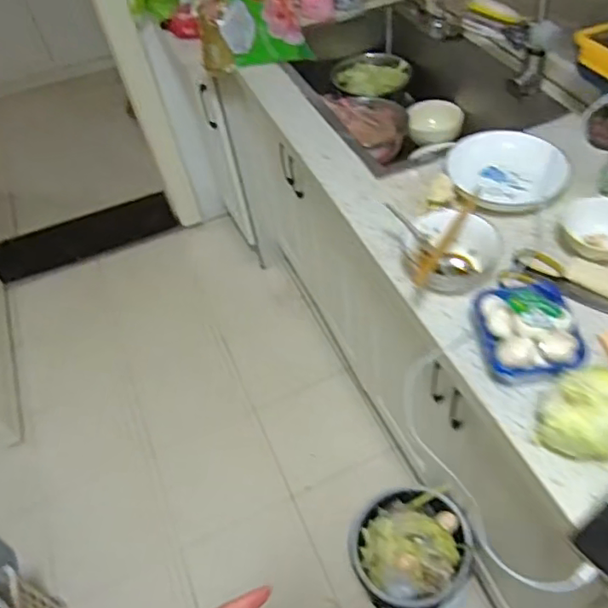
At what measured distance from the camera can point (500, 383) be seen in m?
0.739

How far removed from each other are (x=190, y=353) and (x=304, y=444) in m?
0.544

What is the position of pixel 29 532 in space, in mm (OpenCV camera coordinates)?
(-700, 594, 1509)

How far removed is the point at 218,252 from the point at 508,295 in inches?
61.59

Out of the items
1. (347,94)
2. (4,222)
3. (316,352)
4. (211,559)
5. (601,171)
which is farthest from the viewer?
(4,222)

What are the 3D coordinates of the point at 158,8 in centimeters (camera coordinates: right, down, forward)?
(-40.2, -83.3, 170.6)

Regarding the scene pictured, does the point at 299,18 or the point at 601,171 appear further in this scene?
the point at 299,18

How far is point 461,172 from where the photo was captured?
101.2cm

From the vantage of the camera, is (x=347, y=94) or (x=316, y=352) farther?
(x=316, y=352)

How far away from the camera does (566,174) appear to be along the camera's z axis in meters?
0.945

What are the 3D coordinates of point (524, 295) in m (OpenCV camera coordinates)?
(0.293, -0.010, 0.720)

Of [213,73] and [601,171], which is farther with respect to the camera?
[213,73]

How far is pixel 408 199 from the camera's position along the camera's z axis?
100.9 centimetres

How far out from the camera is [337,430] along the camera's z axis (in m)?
1.631

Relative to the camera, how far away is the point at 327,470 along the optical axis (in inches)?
60.45

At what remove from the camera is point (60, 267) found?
2208 mm

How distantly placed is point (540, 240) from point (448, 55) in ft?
2.701

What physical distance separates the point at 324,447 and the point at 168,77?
1.275 metres

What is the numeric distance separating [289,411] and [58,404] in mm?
705

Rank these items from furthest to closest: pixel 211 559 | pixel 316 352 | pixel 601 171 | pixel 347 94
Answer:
pixel 316 352, pixel 347 94, pixel 211 559, pixel 601 171

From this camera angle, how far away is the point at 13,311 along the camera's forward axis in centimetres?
205.7

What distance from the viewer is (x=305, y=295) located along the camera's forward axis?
1.887 meters

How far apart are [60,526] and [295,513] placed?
615mm
